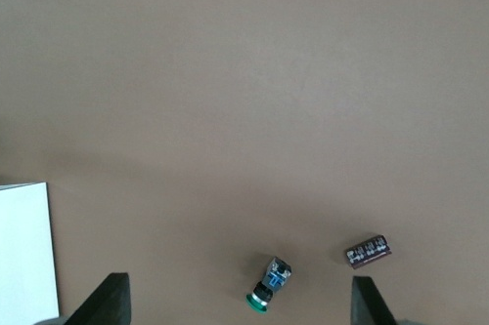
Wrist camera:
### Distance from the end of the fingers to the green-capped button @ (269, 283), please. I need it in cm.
42.1

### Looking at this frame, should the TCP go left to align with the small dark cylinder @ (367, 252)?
No.

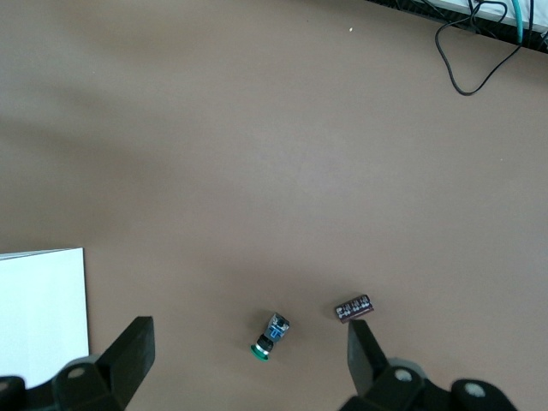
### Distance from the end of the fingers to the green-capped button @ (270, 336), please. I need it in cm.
44.6

